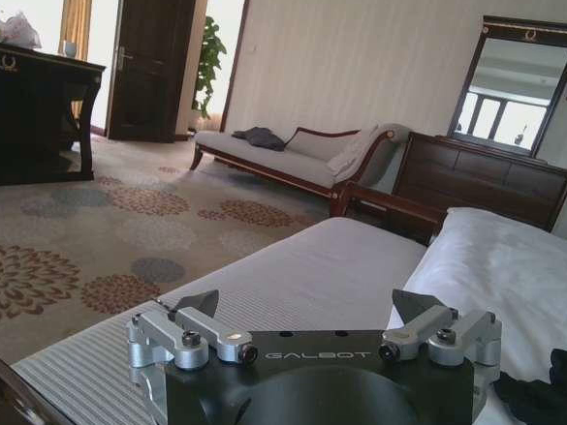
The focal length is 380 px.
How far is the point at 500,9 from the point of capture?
3.002 meters

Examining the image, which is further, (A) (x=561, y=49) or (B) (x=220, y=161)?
(B) (x=220, y=161)

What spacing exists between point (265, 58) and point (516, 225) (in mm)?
3246

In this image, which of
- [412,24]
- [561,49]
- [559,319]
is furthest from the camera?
[412,24]

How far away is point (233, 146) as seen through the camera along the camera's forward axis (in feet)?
11.562

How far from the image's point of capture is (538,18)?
114.29 inches

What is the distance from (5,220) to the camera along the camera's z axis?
186.6 cm

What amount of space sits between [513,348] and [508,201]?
2.591m

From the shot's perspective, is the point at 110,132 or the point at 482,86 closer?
the point at 482,86

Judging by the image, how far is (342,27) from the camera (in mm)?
3591

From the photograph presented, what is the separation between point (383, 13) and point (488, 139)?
1.468 metres

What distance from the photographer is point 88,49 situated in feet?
13.617

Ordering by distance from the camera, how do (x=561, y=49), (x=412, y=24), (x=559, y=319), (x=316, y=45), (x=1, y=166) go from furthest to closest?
1. (x=316, y=45)
2. (x=412, y=24)
3. (x=561, y=49)
4. (x=1, y=166)
5. (x=559, y=319)

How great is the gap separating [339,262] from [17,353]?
3.227ft

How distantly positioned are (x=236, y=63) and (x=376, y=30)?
5.031 ft

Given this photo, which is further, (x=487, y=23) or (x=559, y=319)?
(x=487, y=23)

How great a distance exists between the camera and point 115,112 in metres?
4.144

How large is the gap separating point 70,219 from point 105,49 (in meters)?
2.746

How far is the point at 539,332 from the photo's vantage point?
61.2 cm

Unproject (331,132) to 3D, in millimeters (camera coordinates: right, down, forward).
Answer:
(484, -800, 3793)

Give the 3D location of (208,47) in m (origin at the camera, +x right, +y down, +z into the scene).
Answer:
(-0.982, -2.174, 5.013)

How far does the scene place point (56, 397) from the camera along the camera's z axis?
19.56 inches

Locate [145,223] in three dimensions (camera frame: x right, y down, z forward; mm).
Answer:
(-809, 63, 2253)
